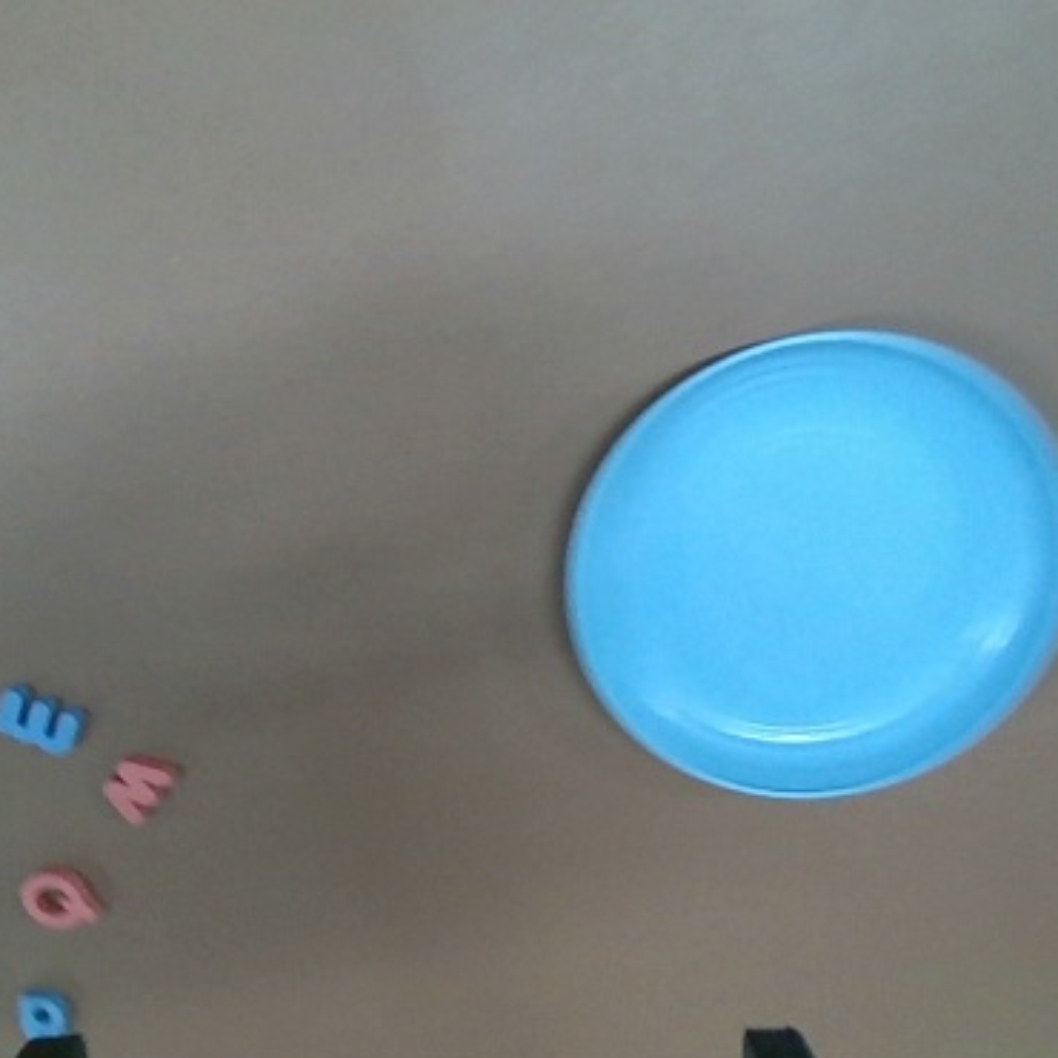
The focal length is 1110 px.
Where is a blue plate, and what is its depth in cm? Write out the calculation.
Position in the image: (824, 553)
Edges: (824, 333), (824, 796)
Size in the image = 796 − 333 = 463 px
Physical size ≈ 19.5 cm
Distance = focal length × physical size ÷ size in the image = 1110 × 19.5 ÷ 463 = 46.7 cm
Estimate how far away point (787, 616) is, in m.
0.468
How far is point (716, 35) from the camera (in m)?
0.388
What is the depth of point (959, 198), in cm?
40.4
